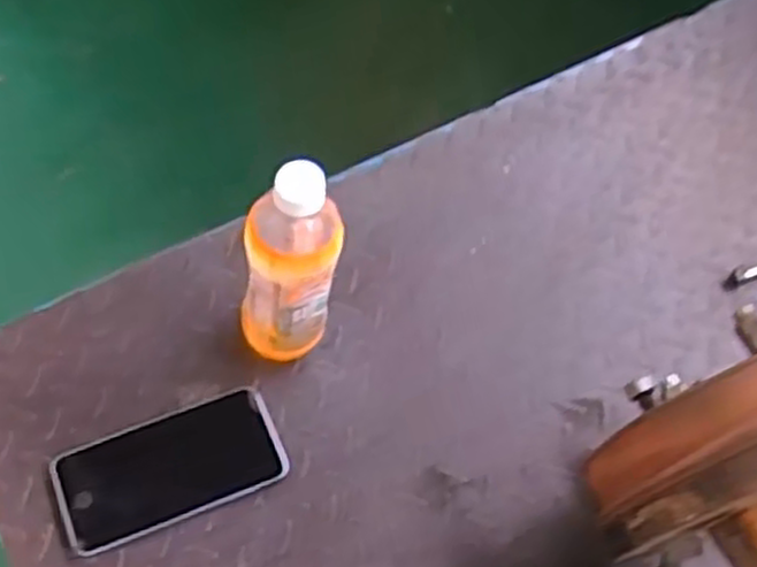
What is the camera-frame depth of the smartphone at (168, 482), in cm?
66.0
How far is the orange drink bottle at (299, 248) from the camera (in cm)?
62.8
